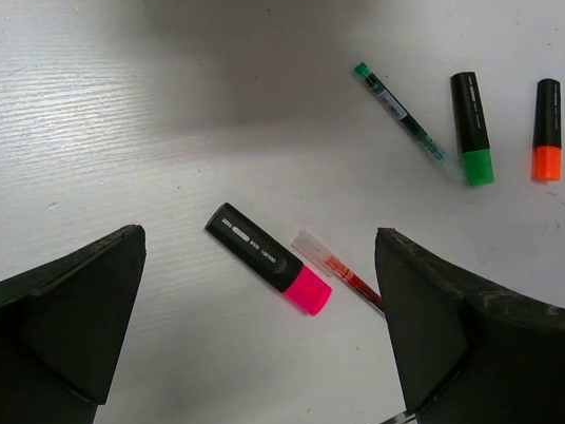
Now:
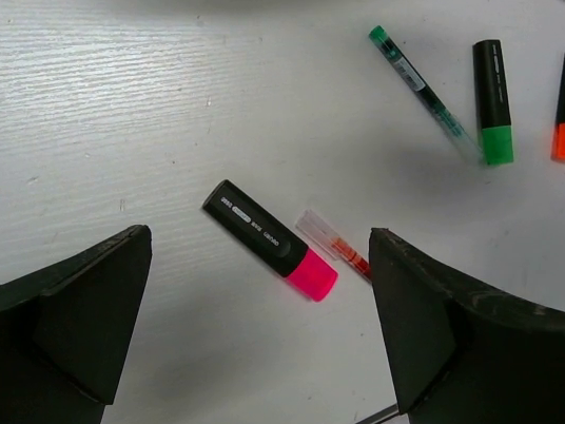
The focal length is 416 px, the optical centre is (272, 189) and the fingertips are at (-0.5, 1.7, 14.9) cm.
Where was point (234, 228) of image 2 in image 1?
[235, 247]
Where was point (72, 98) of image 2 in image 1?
[89, 132]
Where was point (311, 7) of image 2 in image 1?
[300, 48]
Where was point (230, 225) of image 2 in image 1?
[230, 244]
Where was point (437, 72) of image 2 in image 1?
[418, 102]
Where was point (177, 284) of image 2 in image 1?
[181, 300]
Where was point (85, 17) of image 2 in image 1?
[101, 62]
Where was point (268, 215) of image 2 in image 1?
[265, 235]
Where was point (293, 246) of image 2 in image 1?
[289, 263]
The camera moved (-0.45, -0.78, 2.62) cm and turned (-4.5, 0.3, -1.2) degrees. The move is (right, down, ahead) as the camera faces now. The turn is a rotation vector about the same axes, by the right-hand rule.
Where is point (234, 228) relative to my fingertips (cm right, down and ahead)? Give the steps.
In image 1: (235, 247)
Lens distortion: small
Without the rotation = (235, 247) rotated by (4.5, -0.3, 1.2) degrees = (232, 213)
Disparity in y = 213 − 228 = -15 px
Pixels from centre = 213 − 189 = 24 px
Depth = (focal length × move down − pixels from centre × move ahead) ÷ disparity = (416 × (-0.78) − 24 × 2.62) ÷ (-15) = (-324.48 − 62.88) ÷ (-15) = -387.36 ÷ (-15) = 25.8 cm
Right of the camera = (x − centre x) × depth ÷ focal length = (234 − 272) × 25.8 ÷ 416 = -2.4 cm
Down from the camera = (y − centre y) × depth ÷ focal length = (228 − 189) × 25.8 ÷ 416 = 2.4 cm
From the fingertips = (right, down, depth) − fingertips = (-2.4, 2.4, 25.8) − (-0.5, 1.7, 14.9) = (-1.9, 0.7, 10.9) cm
If I closed now, would that point be between the fingertips? no
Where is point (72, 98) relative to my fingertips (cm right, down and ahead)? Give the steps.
In image 1: (89, 132)
Lens distortion: small, but the parallax is too slight for a reliable depth
Estimated depth ≈ 23.1 cm
Right of the camera = (x − centre x) × depth ÷ focal length = (72 − 272) × 23.1 ÷ 416 = -11.1 cm
Down from the camera = (y − centre y) × depth ÷ focal length = (98 − 189) × 23.1 ÷ 416 = -5.1 cm
From the fingertips = (right, down, depth) − fingertips = (-11.1, -5.1, 23.1) − (-0.5, 1.7, 14.9) = (-10.6, -6.8, 8.2) cm
If I closed now, would that point be between the fingertips? no
